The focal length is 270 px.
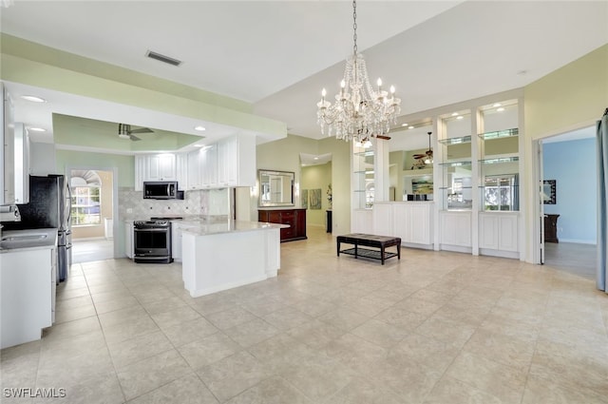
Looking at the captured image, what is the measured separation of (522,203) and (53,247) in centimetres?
731

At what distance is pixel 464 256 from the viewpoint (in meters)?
5.84

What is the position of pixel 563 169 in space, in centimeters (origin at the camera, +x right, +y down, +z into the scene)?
(743, -92, 769)

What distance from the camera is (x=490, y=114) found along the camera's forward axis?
6.19 meters

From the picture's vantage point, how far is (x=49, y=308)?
259 cm

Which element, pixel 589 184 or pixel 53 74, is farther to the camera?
pixel 589 184

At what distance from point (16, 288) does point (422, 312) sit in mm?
3992

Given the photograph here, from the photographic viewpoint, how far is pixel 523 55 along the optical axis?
403 centimetres

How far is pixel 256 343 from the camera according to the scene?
2.38 metres

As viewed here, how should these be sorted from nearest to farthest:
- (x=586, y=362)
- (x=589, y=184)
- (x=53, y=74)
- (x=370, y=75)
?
(x=586, y=362) → (x=53, y=74) → (x=370, y=75) → (x=589, y=184)

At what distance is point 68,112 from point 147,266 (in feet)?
10.2

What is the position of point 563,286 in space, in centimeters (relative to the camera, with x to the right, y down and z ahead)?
(369, 120, 381)

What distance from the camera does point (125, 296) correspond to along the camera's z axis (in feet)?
12.0

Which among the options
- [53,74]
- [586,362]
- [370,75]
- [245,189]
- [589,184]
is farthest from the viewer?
[589,184]

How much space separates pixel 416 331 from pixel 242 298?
6.76ft

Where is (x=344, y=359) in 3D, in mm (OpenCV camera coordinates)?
(318, 1242, 2115)

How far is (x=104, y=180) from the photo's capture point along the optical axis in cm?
929

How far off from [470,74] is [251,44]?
3.83 meters

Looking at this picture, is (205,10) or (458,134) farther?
(458,134)

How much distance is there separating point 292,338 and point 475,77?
16.9ft

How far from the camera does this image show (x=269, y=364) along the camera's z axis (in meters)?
2.07

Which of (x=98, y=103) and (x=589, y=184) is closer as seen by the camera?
(x=98, y=103)

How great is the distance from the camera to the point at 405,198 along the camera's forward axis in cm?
764
